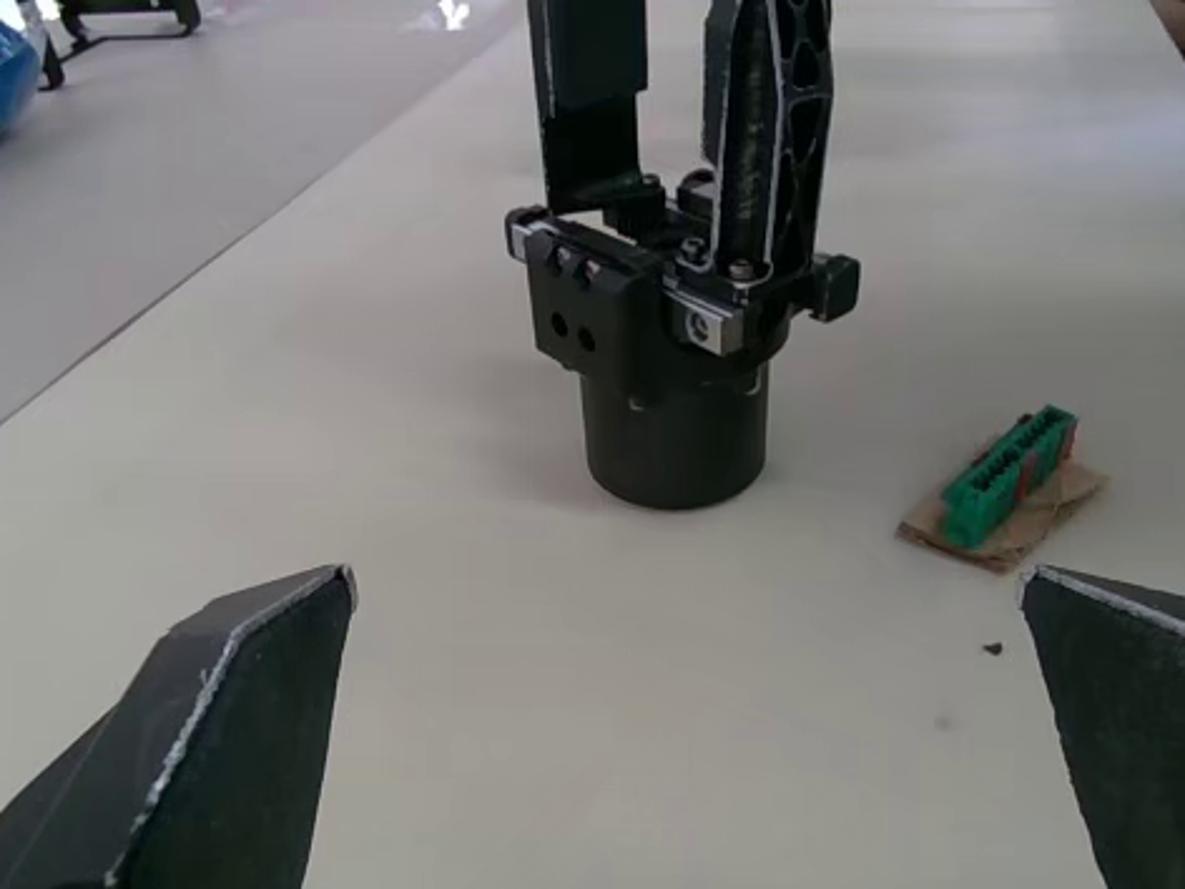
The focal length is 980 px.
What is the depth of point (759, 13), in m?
0.18
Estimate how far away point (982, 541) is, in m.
0.23
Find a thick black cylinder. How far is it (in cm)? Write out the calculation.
Location: (689, 450)
Endpoints: (585, 446), (763, 434)
Size in the image = sqrt((763 - 585)^2 + (446 - 434)^2) = 178 px
True size ≈ 4.5 cm
Distance = focal length * true size / size in the image = 980 * 4.5 / 178 = 24.8 cm
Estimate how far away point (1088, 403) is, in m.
0.27
